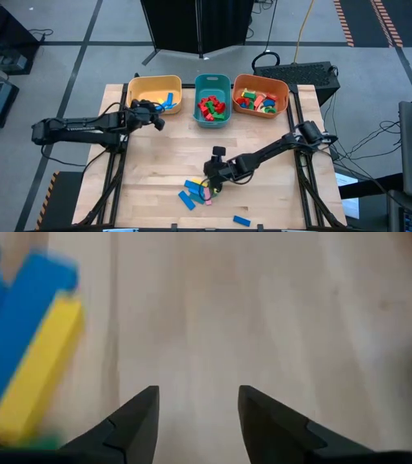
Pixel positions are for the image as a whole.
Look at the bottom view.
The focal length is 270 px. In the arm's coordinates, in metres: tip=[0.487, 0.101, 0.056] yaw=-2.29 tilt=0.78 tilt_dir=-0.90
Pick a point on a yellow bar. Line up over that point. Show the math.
Yellow bar: pixel (38, 368)
Where the gripper would land: (175, 418)
Gap right in the image ≈ -0.075 m
Gap up in the image ≈ 0.017 m
Image right, in the arm's axes = (cos(yaw), sin(yaw)) = (cos(-2.29), sin(-2.29)) = (-0.659, -0.752)
Image up, in the arm's axes = (-sin(yaw), cos(yaw)) = (0.752, -0.659)
Move = gap right × image right + gap up × image up = -0.075 × (-0.659, -0.752) + 0.017 × (0.752, -0.659) = (0.062, 0.045) m
New position = tip + move = (0.487, 0.101) + (0.062, 0.045) = (0.549, 0.146) m
Length of the move = √(0.062² + 0.045²) = 0.077 m
Lined up before the move (within 0.02 m)? 0.077 ≥ 0.02, so no
